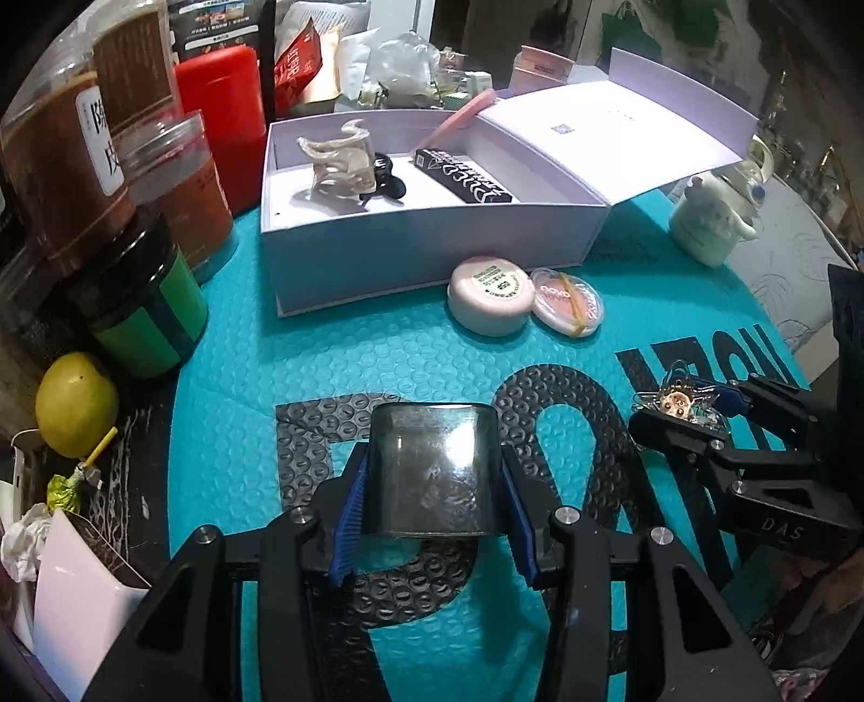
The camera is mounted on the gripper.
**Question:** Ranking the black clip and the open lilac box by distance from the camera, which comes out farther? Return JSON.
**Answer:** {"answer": "black clip"}

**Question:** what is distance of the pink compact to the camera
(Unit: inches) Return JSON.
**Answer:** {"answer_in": 6.8}

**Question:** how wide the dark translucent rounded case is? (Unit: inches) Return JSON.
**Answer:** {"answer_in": 1.7}

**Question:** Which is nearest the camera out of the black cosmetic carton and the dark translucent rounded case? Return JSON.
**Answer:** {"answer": "dark translucent rounded case"}

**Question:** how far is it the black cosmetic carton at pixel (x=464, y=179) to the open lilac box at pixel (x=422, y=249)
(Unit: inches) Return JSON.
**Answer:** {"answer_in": 5.1}

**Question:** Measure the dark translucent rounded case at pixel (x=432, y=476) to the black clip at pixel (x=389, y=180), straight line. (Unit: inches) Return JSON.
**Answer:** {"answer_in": 9.3}

